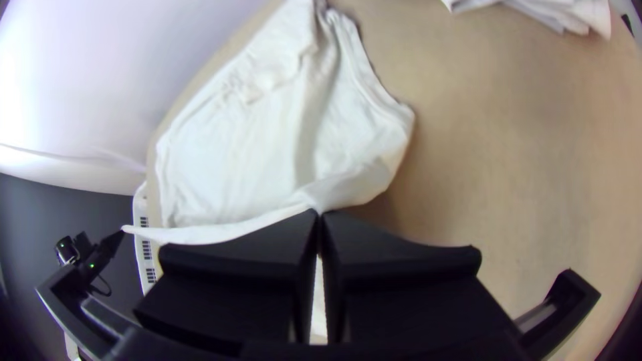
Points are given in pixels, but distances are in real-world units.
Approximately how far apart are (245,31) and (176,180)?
0.358 metres

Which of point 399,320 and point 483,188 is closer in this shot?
point 399,320

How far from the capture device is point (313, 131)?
0.240m

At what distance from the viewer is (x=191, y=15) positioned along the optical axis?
1.230 ft

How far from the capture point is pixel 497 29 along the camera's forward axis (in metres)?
0.141

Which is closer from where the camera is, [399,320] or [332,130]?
[399,320]

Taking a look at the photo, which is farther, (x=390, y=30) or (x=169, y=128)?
(x=169, y=128)

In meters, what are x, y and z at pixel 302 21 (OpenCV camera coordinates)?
(-0.026, -0.179, 0.274)

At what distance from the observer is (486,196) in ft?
0.460

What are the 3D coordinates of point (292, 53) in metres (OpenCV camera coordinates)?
(-0.038, -0.132, 0.281)

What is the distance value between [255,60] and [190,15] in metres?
0.240

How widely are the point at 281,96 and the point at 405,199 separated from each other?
0.193 m

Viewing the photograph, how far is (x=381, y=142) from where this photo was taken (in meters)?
0.194

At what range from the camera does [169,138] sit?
1.730ft

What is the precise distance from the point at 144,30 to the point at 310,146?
49.3cm

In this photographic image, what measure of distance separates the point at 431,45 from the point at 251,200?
273 millimetres

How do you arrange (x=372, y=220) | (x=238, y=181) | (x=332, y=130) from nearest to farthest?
(x=372, y=220) < (x=332, y=130) < (x=238, y=181)

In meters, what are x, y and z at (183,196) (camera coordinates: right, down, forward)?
(-0.289, 0.090, 0.413)

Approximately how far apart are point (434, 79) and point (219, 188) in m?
0.326

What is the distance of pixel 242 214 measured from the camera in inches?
11.57

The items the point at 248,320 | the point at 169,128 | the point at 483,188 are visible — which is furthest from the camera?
the point at 169,128

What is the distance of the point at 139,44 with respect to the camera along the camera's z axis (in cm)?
37.7

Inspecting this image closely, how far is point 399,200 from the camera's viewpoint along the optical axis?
18.1cm
